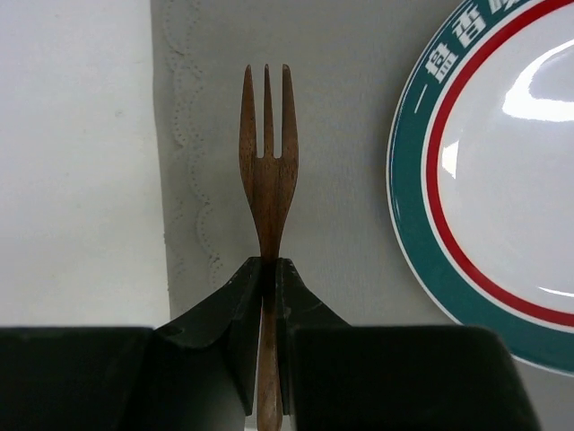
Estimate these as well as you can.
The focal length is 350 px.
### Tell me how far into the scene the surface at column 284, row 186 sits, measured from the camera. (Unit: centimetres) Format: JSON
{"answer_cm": 14.1}

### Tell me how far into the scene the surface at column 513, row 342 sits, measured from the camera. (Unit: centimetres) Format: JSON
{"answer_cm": 17.5}

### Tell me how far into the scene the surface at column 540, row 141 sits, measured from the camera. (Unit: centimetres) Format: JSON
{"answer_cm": 16.8}

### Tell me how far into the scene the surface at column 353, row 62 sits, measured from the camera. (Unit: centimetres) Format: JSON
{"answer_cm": 18.0}

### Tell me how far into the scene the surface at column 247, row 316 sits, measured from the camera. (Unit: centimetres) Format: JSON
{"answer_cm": 9.3}

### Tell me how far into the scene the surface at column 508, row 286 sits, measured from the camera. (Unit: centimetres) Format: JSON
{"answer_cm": 18.1}

